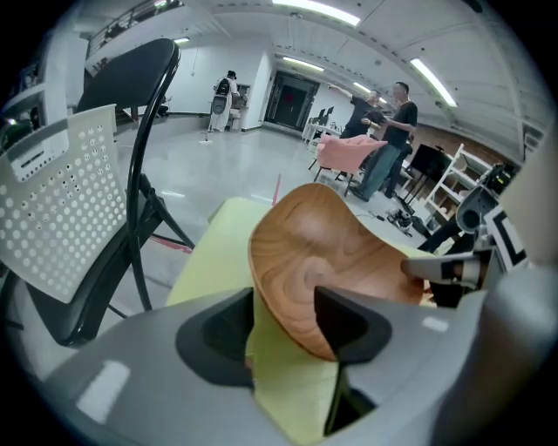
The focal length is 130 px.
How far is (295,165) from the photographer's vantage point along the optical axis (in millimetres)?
1986

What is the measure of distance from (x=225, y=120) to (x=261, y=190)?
2.660 meters

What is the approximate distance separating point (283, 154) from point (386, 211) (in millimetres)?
2066

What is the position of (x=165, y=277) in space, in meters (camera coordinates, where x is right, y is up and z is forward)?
(-0.531, -0.245, 0.447)

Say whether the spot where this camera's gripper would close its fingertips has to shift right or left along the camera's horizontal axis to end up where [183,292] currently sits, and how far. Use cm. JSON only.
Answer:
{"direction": "left", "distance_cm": 12.6}

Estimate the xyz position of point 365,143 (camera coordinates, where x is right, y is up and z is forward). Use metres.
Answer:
(1.091, 1.065, 1.421)

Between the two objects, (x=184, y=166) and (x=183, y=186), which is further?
(x=184, y=166)

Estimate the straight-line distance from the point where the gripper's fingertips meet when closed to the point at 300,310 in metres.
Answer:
0.076

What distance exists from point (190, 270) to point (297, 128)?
639.8 cm

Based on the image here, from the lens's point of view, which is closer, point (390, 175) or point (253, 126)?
point (390, 175)

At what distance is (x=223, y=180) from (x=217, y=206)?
0.391 m

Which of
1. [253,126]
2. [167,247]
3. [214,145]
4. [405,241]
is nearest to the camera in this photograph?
[167,247]

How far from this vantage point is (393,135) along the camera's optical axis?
1.231 m

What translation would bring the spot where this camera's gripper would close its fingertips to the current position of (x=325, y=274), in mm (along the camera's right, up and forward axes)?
(59, -29, 86)

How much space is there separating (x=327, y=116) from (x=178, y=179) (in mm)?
3128

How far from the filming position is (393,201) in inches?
100.76

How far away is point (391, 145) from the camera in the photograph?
4.215 ft

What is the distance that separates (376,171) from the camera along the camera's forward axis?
152.1 centimetres

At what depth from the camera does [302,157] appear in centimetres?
254.6

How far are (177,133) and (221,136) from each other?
3.068ft

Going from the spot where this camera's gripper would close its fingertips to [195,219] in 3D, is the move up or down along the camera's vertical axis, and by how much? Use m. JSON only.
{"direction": "up", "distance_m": 0.073}

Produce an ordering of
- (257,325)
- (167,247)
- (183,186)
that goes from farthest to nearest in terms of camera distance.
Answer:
(183,186) → (167,247) → (257,325)

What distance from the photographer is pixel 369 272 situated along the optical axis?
0.194m

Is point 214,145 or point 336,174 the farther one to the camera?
point 336,174

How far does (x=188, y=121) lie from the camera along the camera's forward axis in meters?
2.158

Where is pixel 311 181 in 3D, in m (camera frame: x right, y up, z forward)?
(0.371, 0.550, 1.671)

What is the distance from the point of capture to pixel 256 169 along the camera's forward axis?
58.17 inches
